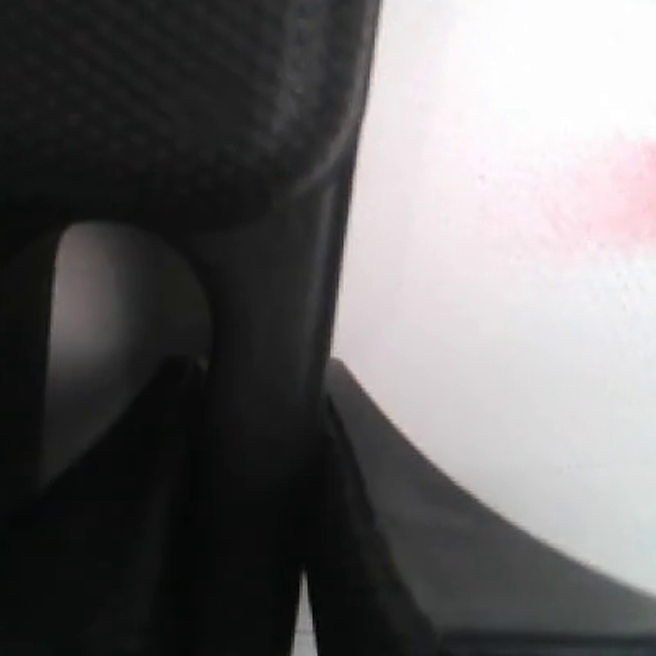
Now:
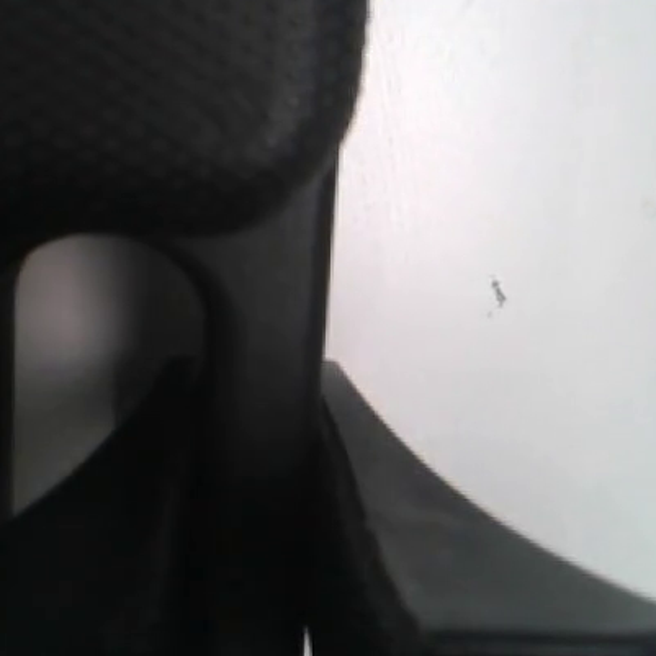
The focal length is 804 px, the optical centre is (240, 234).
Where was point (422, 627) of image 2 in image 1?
on the gripper
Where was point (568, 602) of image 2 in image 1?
on the gripper
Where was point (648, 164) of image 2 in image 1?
out of view
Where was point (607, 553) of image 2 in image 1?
out of view
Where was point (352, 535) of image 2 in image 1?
on the gripper
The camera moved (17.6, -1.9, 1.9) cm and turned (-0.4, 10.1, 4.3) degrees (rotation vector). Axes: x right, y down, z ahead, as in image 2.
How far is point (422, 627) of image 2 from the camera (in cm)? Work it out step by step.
In image 1: it moves with the camera, so can't triangulate
Depth: about 5.2 cm
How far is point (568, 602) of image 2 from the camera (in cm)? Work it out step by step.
In image 1: it moves with the camera, so can't triangulate
Depth: about 5.8 cm
